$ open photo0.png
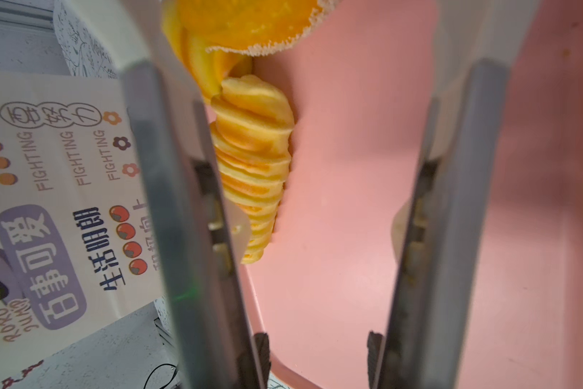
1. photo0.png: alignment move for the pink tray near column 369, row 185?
right 3.3 centimeters / up 3.2 centimeters
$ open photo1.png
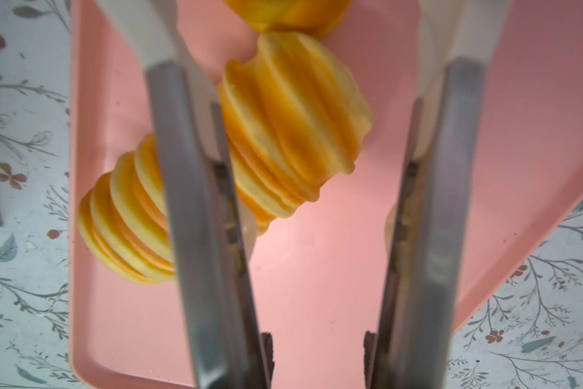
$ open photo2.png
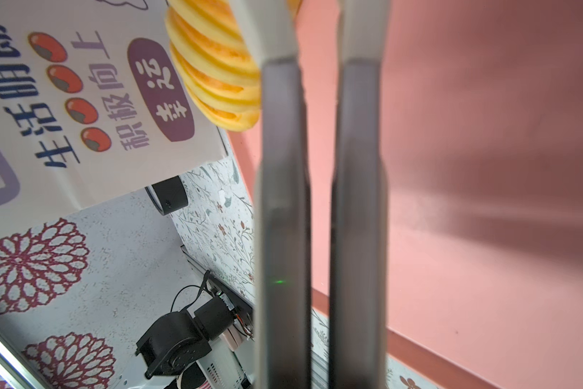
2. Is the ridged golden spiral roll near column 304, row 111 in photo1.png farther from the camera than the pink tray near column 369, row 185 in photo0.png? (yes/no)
no
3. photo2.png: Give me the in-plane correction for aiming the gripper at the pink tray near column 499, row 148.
right 6.2 centimeters / up 6.8 centimeters
